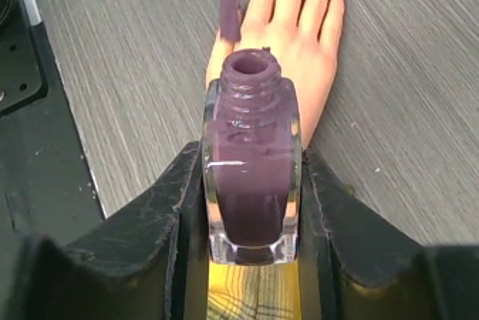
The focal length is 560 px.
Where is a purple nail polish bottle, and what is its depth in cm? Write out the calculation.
Position in the image: (252, 123)
Edge pixels: (203, 157), (300, 157)
Size in pixels = 300 - 203 = 97 px
Real size ~ 1.9 cm
Distance = focal length * real size / size in pixels = 560 * 1.9 / 97 = 11.0 cm
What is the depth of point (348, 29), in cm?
39.7
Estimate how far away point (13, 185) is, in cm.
39.0
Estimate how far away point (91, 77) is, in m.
0.42
